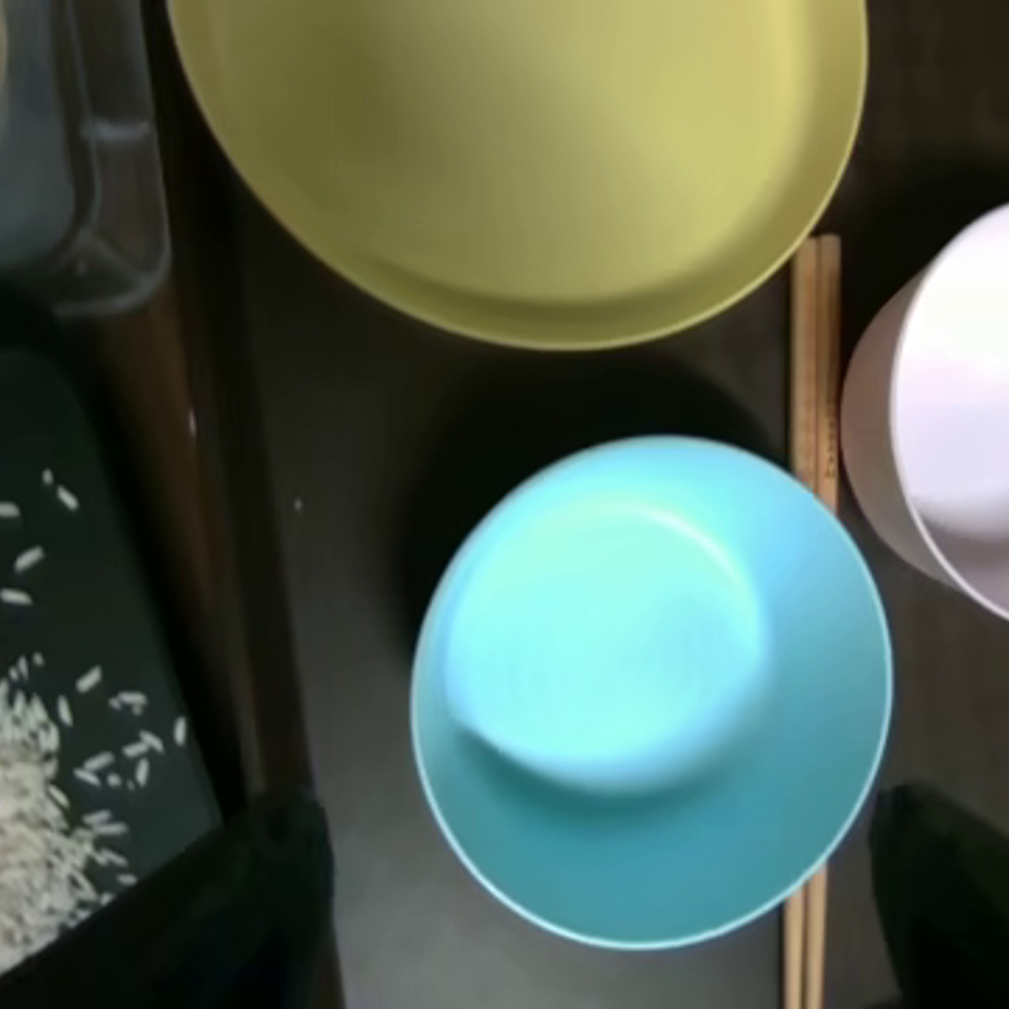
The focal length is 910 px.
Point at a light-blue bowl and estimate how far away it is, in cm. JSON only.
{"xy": [654, 668], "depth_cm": 25.9}
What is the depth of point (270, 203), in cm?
22.2
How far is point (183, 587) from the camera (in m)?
0.23
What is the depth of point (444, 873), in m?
0.24
